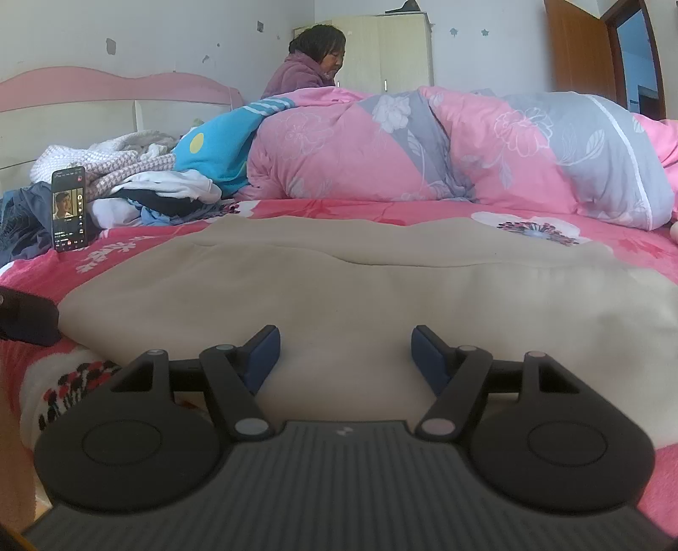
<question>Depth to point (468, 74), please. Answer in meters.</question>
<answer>2.118 m</answer>
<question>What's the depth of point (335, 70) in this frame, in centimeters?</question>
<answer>114.6 cm</answer>
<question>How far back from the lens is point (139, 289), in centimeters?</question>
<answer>17.7 cm</answer>
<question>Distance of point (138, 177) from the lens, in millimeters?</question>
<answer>529 mm</answer>
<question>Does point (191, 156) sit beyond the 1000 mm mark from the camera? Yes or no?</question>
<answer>no</answer>
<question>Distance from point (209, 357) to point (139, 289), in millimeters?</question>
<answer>131 mm</answer>
